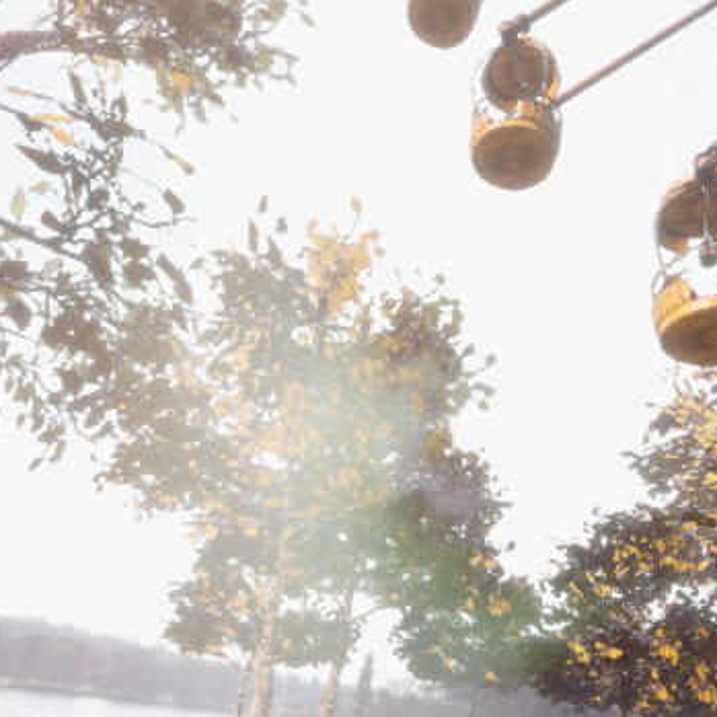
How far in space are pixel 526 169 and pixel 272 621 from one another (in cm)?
2997

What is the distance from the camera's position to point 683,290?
8.84 metres

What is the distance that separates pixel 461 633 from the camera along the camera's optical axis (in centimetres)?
3225

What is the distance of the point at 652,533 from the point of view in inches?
914

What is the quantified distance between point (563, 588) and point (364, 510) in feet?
46.4

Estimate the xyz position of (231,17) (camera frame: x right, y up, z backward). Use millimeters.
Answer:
(-4198, 11691, -25046)

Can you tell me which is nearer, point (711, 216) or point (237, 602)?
point (711, 216)

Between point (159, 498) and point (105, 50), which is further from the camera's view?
point (159, 498)

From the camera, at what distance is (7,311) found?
26878 millimetres

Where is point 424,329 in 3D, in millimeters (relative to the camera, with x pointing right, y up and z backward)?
(4298, 1568, -40834)

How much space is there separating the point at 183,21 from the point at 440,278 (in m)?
17.6

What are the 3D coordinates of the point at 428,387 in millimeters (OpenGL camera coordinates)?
(4746, -2063, -42384)

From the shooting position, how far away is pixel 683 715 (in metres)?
22.2

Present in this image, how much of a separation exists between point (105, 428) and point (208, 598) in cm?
1110

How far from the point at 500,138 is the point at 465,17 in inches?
212

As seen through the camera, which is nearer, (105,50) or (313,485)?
(105,50)

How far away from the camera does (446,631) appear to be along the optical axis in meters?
33.7

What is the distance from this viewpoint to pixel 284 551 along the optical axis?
37575 millimetres

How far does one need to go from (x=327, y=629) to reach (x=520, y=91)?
33541 millimetres

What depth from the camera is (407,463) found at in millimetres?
34137

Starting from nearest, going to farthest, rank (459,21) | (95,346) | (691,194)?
1. (691,194)
2. (459,21)
3. (95,346)

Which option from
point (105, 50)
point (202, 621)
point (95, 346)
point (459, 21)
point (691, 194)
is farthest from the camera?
point (202, 621)

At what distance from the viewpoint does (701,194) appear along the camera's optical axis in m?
10.0
